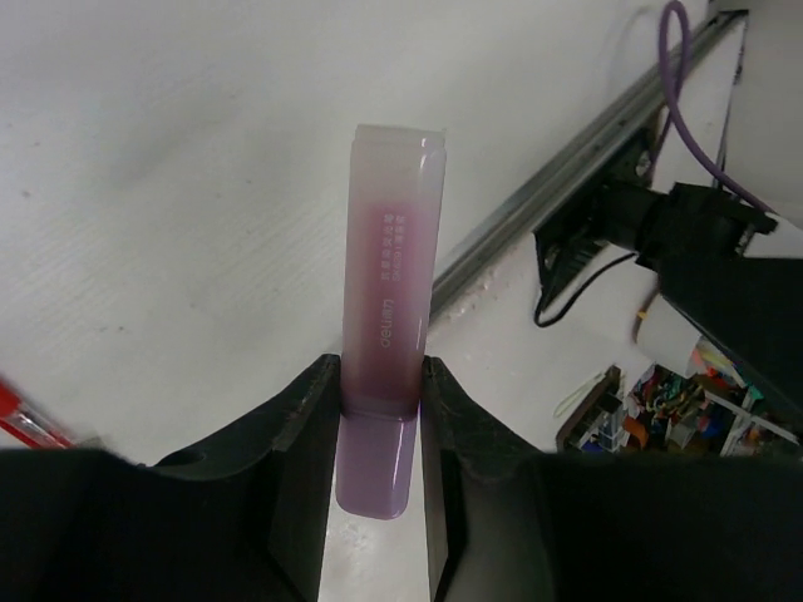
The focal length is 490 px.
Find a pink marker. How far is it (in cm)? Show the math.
Position in the image: (392, 251)
Edges: (343, 320), (427, 325)
Apparent size = sqrt((427 - 343)^2 + (325 - 320)^2) = 84 px
Actual size ≈ 2.2 cm
Depth = focal length * actual size / apparent size = 490 * 2.2 / 84 = 12.8 cm
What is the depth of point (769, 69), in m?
0.598
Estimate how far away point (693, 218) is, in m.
0.408
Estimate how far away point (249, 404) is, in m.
0.309
